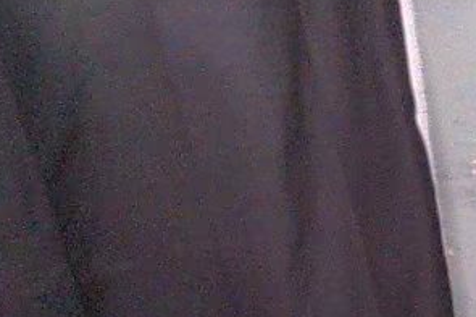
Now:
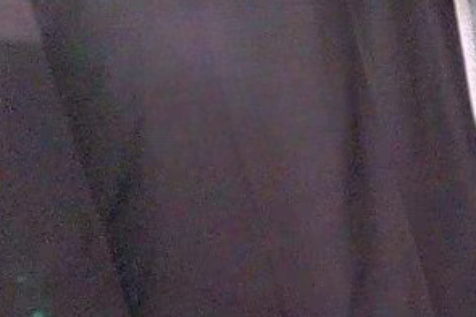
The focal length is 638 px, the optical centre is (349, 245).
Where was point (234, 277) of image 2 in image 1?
[176, 237]
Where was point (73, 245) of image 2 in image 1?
[14, 203]
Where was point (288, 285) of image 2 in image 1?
[229, 246]
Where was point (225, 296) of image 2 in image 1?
[166, 256]
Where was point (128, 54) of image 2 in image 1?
[68, 14]
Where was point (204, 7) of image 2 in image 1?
out of view
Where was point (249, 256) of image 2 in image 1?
[191, 217]
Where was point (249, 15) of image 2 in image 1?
out of view
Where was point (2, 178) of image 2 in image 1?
out of view
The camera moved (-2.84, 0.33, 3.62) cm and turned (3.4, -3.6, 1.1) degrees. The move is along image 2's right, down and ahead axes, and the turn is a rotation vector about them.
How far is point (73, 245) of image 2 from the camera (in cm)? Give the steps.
In image 1: (14, 203)
Lens distortion: small
With the camera's turn undone = (14, 203) rotated by (-3.4, 3.6, -1.1) degrees = (64, 247)
Shift in x = 64 - 73 = -9 px, too small to triangulate
Depth by eye ≈ 71.1 cm
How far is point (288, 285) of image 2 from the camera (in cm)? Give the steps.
In image 1: (229, 246)
Lens distortion: small
With the camera's turn undone = (229, 246) rotated by (-3.4, 3.6, -1.1) degrees = (270, 286)
Shift in x = 270 - 288 = -18 px
Pixels from centre = 270 - 349 = -79 px
Depth = (focal length * move right - pixels from centre * move ahead) / shift = (638 * (-2.84) - (-79) * 3.62) / (-18) = (-1811.92 - (-285.98)) / (-18) = -1525.94 / (-18) = 84.8 cm
